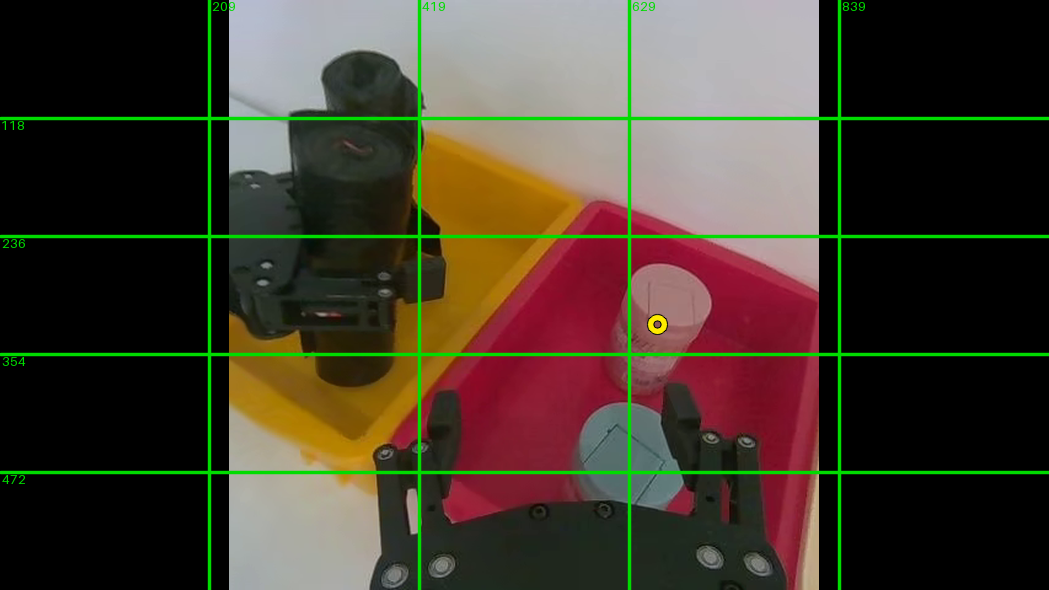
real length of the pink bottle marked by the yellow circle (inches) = 3.5
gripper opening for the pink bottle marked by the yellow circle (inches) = 1.8
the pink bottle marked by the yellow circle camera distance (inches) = 10.9
